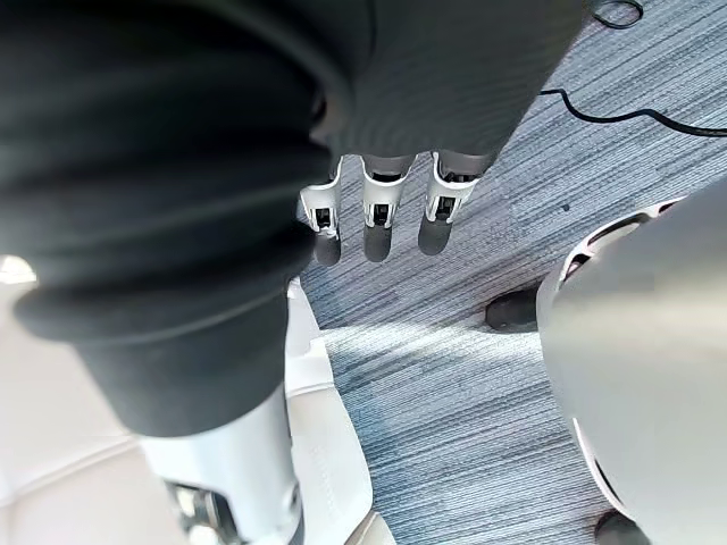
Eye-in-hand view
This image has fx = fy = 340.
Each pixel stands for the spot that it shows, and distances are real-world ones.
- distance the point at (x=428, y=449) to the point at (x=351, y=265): 14 inches.
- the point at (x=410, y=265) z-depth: 24 inches.
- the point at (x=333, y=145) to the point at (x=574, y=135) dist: 23 inches.
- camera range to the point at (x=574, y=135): 20 inches.
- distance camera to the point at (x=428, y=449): 24 inches.
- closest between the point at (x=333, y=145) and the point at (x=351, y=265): The point at (x=333, y=145).
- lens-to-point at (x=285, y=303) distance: 3 inches.
